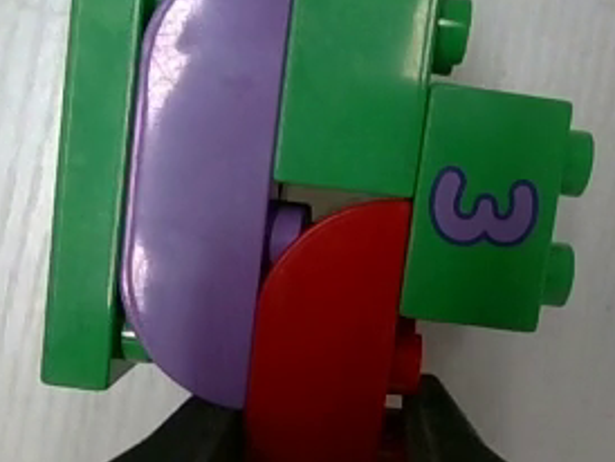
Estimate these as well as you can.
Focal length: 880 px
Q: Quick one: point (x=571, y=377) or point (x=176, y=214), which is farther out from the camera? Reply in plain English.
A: From the camera's viewpoint, the farther of point (x=176, y=214) and point (x=571, y=377) is point (x=571, y=377).
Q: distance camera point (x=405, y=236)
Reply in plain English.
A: From the lens, point (x=405, y=236) is about 4.7 inches away.
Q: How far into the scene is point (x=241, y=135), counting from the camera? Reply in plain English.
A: Judging by eye, point (x=241, y=135) is 4.7 inches from the camera.
